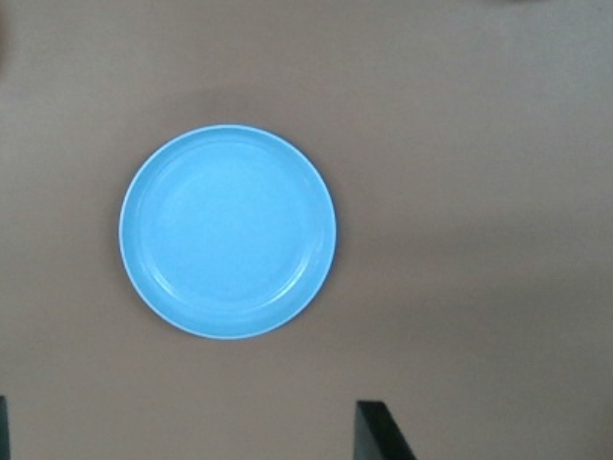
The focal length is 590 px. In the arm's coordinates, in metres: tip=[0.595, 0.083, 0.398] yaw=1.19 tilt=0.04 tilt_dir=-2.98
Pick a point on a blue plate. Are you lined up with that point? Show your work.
Blue plate: pixel (227, 214)
Going straight down, the gripper lands at: (220, 231)
Gap right in the picture ≈ 0.007 m
Gap up in the picture ≈ 0.016 m
Picture right, in the arm's axes = (cos(yaw), sin(yaw)) = (cos(1.19), sin(1.19)) = (0.372, 0.928)
Picture up, in the arm's axes = (-sin(yaw), cos(yaw)) = (-0.928, 0.372)
Move = gap right × picture right + gap up × picture up = 0.007 × (0.372, 0.928) + 0.016 × (-0.928, 0.372) = (-0.012, 0.012) m
New position = tip + move = (0.595, 0.083) + (-0.012, 0.012) = (0.583, 0.095) m
Length of the move = √((-0.012)² + 0.012²) = 0.017 m
Lined up (within 0.02 m)? 0.017 < 0.02, so yes
